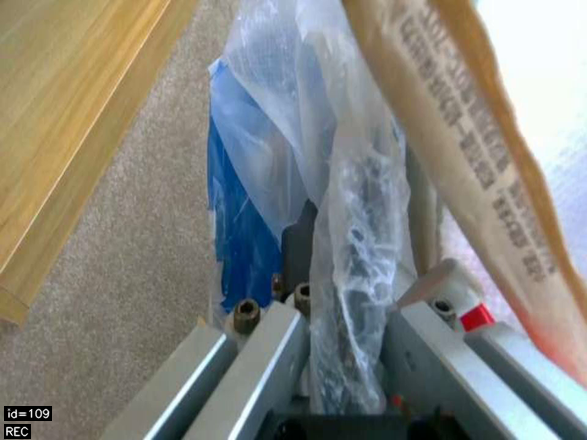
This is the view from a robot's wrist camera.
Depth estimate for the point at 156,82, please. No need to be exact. 51 centimetres
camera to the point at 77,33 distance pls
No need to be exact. 46 centimetres
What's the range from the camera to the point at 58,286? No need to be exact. 38 centimetres
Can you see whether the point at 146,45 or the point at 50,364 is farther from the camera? the point at 146,45
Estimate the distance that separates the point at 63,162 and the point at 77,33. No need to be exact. 18 centimetres
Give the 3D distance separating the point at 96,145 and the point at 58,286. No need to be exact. 15 centimetres
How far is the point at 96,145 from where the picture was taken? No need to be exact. 41 centimetres
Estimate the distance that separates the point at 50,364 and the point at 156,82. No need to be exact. 35 centimetres
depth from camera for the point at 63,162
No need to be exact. 38 centimetres
